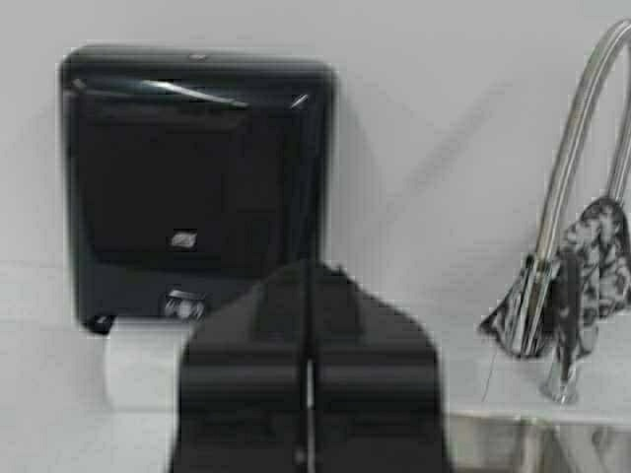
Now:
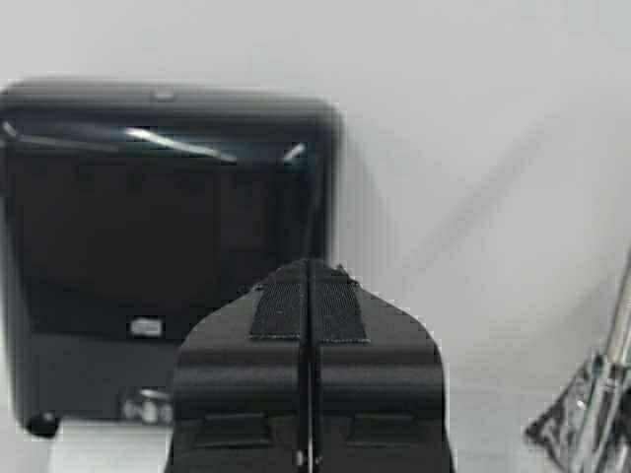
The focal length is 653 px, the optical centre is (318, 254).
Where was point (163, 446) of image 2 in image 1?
hidden
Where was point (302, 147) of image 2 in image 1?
[305, 97]
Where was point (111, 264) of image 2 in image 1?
[156, 191]
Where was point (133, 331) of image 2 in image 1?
[171, 245]
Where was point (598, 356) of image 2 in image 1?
[530, 255]
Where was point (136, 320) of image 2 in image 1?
[175, 234]
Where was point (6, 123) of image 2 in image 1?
[77, 79]
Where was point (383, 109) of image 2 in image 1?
[370, 71]
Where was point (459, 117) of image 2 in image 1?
[433, 77]
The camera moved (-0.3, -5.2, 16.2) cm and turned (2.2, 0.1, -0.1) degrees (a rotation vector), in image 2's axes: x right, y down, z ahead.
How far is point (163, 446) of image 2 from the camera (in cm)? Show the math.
In image 1: hidden, so can't triangulate
Depth ≈ 62.7 cm
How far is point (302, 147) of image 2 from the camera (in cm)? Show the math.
In image 1: (305, 97)
Lens distortion: small
With the camera's turn undone = (305, 97) rotated by (-2.2, -0.1, 0.1) degrees = (304, 123)
Parallax in y = 123 − 147 = -24 px
Pixels from centre = 123 − 254 = -131 px
Depth = (focal length × move down − pixels from centre × move ahead) ÷ parallax = (653 × (-5.2) − (-131) × 16.2) ÷ (-24) = (-3395.6 − (-2122.2)) ÷ (-24) = -1273.4 ÷ (-24) = 53.1 cm
